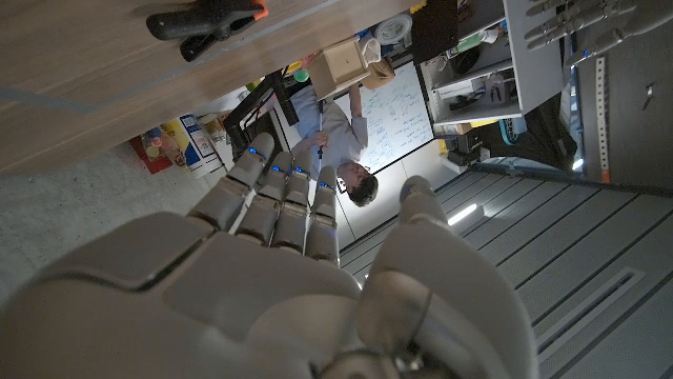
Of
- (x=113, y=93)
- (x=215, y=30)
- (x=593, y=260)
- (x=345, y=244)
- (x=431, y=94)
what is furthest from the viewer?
(x=345, y=244)

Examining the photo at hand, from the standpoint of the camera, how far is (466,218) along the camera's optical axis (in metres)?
2.17

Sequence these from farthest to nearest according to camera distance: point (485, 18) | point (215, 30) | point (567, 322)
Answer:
1. point (485, 18)
2. point (567, 322)
3. point (215, 30)

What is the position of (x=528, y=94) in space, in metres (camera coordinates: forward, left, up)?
(1.717, -1.447, 0.686)

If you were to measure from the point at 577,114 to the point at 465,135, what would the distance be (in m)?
0.81

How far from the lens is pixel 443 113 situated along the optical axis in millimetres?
2481

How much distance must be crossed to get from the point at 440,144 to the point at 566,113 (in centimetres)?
106.9

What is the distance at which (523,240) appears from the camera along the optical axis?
1.81 metres

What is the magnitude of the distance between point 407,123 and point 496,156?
1.05 metres

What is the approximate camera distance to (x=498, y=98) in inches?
79.20

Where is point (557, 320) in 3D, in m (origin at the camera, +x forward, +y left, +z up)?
(1.313, -1.272, -0.652)

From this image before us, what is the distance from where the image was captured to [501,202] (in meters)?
2.27

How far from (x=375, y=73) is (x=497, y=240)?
5.154 ft

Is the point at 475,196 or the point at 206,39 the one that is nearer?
the point at 206,39

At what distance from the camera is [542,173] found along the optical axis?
2310mm

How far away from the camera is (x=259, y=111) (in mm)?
821

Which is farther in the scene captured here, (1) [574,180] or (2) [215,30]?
(1) [574,180]

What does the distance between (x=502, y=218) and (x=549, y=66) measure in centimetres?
113.8

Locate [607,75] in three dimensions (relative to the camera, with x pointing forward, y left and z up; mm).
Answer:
(1678, -1980, 796)

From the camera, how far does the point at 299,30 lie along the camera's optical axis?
1.372ft

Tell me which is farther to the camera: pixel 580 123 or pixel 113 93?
pixel 580 123

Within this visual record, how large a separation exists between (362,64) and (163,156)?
0.72 meters

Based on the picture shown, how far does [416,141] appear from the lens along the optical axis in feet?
8.08
